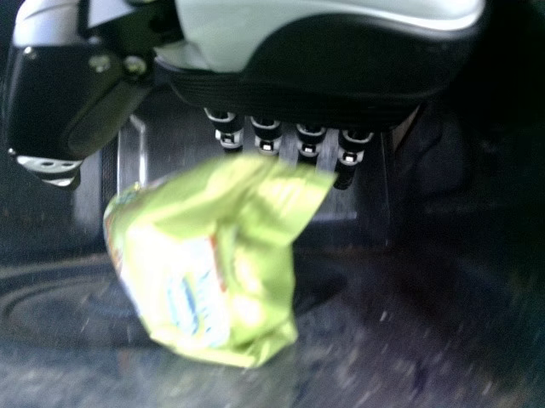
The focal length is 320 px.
[request] distance camera the spot at pixel <358, 239>
Answer in millimeters.
[reply] 267mm
